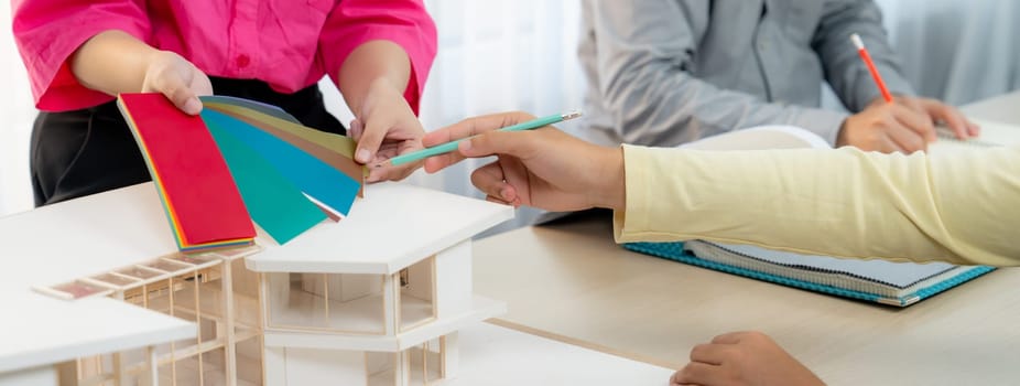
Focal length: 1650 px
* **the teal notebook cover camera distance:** 141 cm.
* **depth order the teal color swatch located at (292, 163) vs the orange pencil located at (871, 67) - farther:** The orange pencil.
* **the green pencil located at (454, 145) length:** 16 cm.
